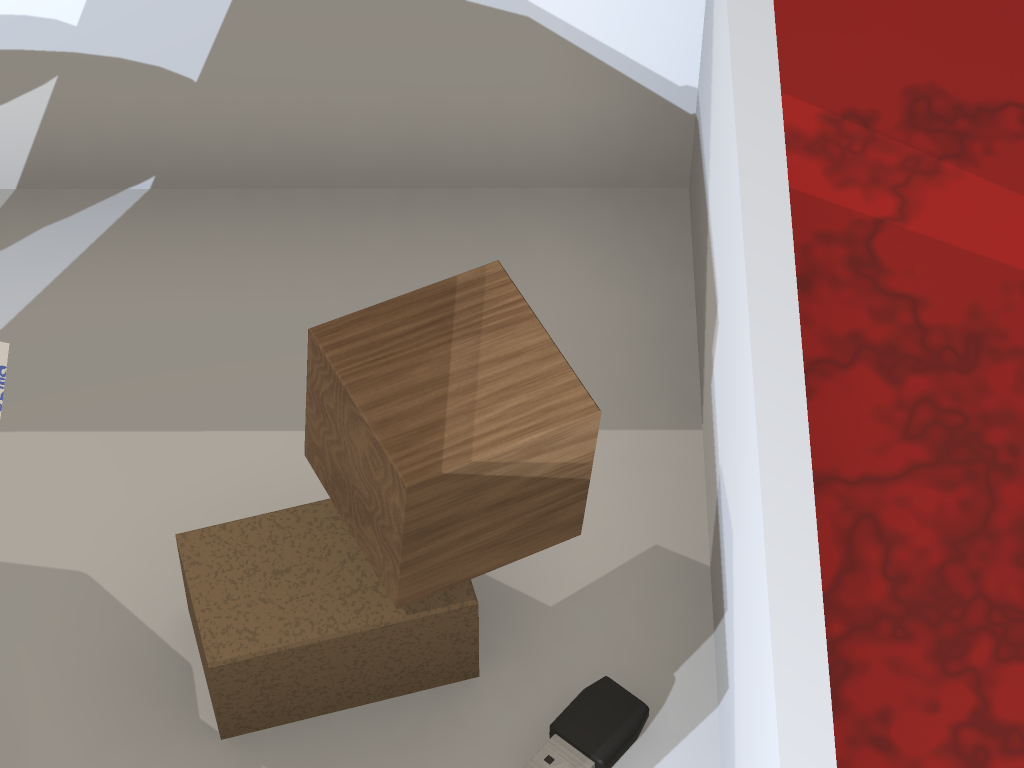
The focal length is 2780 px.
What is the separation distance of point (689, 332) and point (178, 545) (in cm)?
15.4

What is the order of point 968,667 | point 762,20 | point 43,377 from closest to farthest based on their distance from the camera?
point 762,20 < point 968,667 < point 43,377

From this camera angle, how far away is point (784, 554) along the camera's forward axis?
0.540 metres

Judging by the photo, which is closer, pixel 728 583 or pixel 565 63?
pixel 728 583

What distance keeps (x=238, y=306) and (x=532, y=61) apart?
9.9 centimetres

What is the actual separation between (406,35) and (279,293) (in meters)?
0.077

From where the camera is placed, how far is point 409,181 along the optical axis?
0.741 m

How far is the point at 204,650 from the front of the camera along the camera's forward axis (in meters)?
0.622

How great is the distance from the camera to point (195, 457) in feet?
2.274

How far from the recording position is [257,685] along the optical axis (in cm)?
63.1

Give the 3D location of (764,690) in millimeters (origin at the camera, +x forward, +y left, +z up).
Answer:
(542, -49, -60)

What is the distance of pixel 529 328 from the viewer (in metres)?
0.616

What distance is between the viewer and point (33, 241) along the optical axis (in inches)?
28.84

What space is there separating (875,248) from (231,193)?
172 millimetres

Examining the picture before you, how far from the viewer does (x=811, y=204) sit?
0.745 meters

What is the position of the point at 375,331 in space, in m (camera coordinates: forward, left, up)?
(0.612, 0.030, 0.012)

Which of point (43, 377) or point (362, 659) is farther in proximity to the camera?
point (43, 377)
